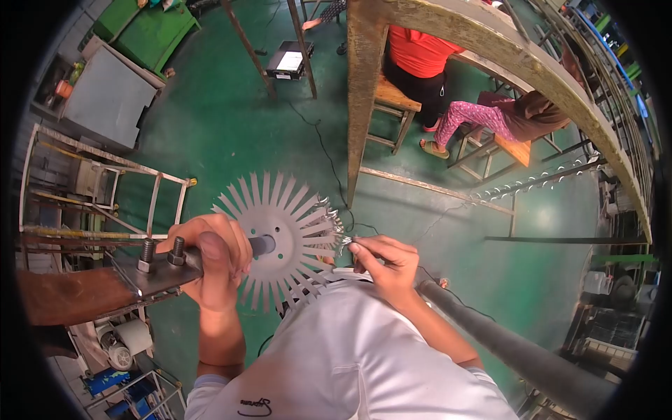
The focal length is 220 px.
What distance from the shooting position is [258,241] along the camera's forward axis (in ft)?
0.99

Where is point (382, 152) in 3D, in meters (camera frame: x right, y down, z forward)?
(0.321, -0.410, 1.543)

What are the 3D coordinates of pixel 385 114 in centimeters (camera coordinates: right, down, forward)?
(36.4, -73.0, 155.0)

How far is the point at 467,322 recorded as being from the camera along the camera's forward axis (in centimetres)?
71.9

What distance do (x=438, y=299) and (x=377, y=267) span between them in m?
1.01

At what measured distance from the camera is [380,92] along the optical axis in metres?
0.98

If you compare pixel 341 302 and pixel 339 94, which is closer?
pixel 341 302

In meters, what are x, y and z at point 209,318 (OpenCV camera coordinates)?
(-0.149, 0.128, 0.191)

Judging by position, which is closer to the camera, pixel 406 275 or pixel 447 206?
pixel 406 275

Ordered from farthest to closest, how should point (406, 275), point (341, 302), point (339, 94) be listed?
point (339, 94), point (341, 302), point (406, 275)

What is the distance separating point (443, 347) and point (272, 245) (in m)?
0.36

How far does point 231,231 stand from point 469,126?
1976 mm

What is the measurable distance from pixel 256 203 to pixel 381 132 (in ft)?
4.63

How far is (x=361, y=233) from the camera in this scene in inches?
58.03

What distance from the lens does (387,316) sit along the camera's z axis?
31.5 centimetres

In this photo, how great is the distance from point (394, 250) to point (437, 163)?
1510 millimetres

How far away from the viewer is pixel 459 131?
159.7cm

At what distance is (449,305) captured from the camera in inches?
36.64

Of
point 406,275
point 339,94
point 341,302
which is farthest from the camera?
point 339,94

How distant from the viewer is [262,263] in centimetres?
29.8

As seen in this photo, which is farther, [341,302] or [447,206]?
[447,206]

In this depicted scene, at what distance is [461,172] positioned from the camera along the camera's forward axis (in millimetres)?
1493

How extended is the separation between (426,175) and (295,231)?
155.8 centimetres
